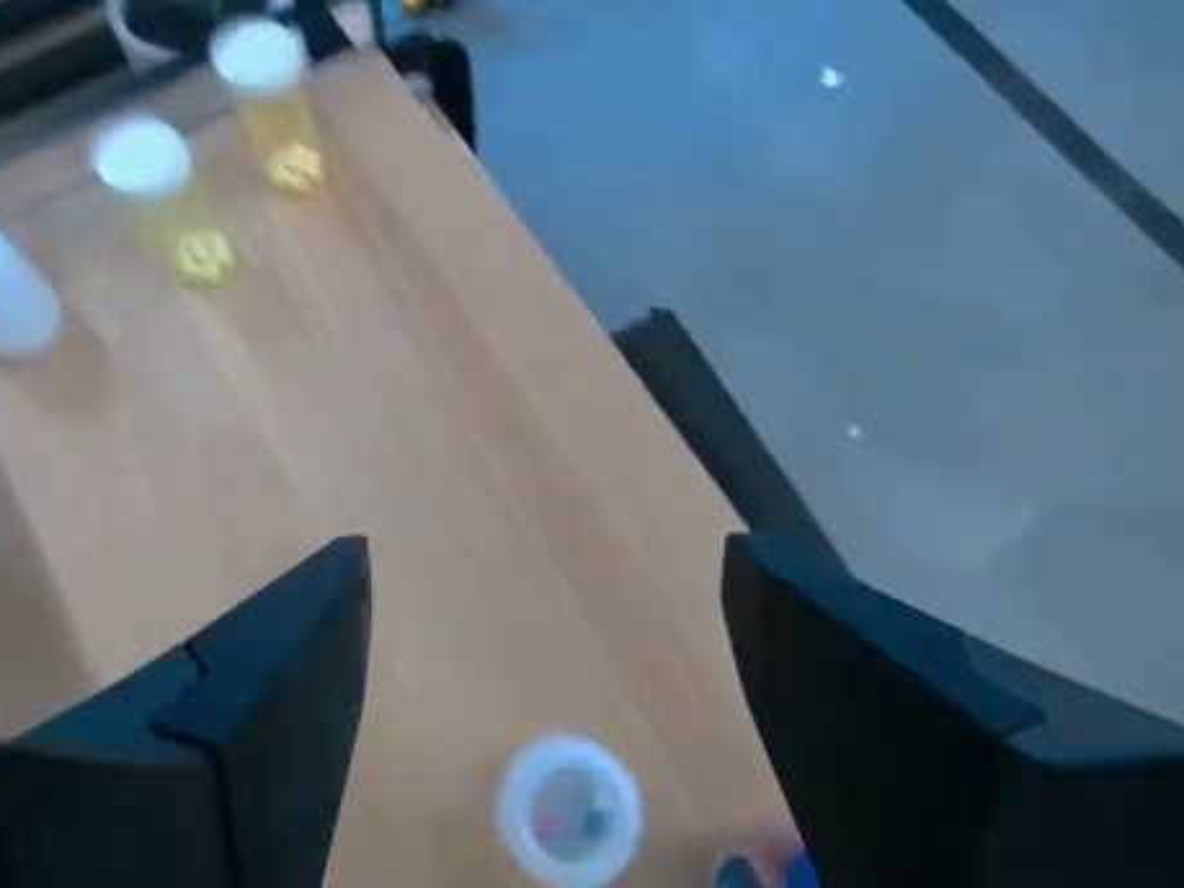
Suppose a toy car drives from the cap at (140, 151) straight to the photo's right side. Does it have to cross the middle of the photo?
Yes.
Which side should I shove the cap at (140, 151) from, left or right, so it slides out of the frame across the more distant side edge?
Left.
